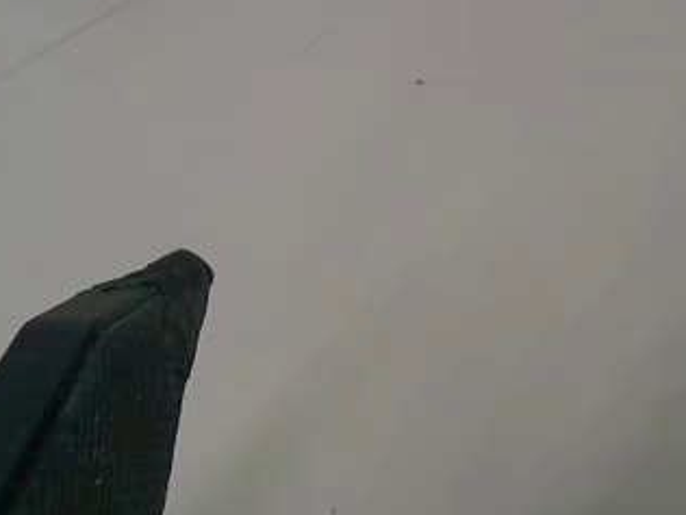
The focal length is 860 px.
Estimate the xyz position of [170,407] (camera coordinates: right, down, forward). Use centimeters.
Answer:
(-1.8, 1.6, 9.3)

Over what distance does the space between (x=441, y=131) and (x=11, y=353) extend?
179 millimetres

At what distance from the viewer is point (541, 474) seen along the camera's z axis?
165mm

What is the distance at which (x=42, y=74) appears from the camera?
0.292 meters

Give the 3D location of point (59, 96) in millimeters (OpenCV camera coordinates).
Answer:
(-91, -52, 282)

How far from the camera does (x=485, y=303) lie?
0.198 m

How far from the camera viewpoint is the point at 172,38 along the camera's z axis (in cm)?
29.3

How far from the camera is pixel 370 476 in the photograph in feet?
0.558

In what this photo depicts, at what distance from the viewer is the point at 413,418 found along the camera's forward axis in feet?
0.590

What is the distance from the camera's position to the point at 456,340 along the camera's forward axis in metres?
0.192

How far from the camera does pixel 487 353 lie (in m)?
0.189

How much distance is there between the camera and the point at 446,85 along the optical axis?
25.2 cm

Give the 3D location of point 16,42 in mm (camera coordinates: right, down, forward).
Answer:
(-114, -76, 307)
